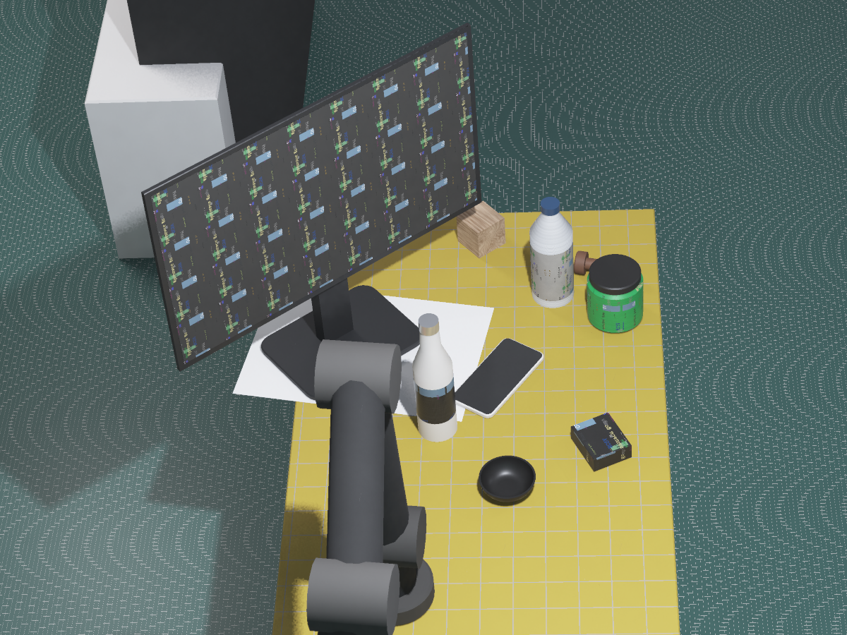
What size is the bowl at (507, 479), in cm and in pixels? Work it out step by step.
Actual span ≈ 8.4 cm
Edge pixels: (478, 479), (535, 479)
Apparent span = 535 − 478 = 57 px
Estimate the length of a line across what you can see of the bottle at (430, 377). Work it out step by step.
Actual span ≈ 5.9 cm
Edge pixels: (414, 379), (453, 375)
Apparent span = √((453 − 414)² + (379 − 375)²) = 39 px
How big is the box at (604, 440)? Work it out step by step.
Actual span ≈ 6.9 cm
Edge pixels: (579, 450), (622, 433)
Apparent span = √((622 − 579)² + (450 − 433)²) = 46 px
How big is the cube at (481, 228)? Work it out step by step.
Actual span ≈ 8.6 cm
Edge pixels: (460, 242), (503, 216)
Apparent span = √((503 − 460)² + (242 − 216)²) = 50 px
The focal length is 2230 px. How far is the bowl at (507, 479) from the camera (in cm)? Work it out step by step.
Distance = focal length × actual span ÷ apparent span = 2230 × 8.4 ÷ 57 = 328.6 cm
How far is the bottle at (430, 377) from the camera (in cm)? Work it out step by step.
Distance = focal length × actual span ÷ apparent span = 2230 × 5.9 ÷ 39 = 337.4 cm
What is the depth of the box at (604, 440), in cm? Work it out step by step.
Distance = focal length × actual span ÷ apparent span = 2230 × 6.9 ÷ 46 = 334.5 cm
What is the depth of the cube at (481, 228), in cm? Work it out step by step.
Distance = focal length × actual span ÷ apparent span = 2230 × 8.6 ÷ 50 = 383.6 cm
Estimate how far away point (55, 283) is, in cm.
463.2
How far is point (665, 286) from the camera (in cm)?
451.0
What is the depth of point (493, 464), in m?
3.315
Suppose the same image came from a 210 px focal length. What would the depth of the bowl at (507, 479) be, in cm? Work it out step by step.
Distance = focal length × actual span ÷ apparent span = 210 × 8.4 ÷ 57 = 30.9 cm
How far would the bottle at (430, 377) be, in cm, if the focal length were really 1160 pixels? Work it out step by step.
Distance = focal length × actual span ÷ apparent span = 1160 × 5.9 ÷ 39 = 175.5 cm
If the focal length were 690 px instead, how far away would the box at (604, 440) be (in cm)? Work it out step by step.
Distance = focal length × actual span ÷ apparent span = 690 × 6.9 ÷ 46 = 103.5 cm
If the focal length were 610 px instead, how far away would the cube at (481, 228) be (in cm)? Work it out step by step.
Distance = focal length × actual span ÷ apparent span = 610 × 8.6 ÷ 50 = 104.9 cm
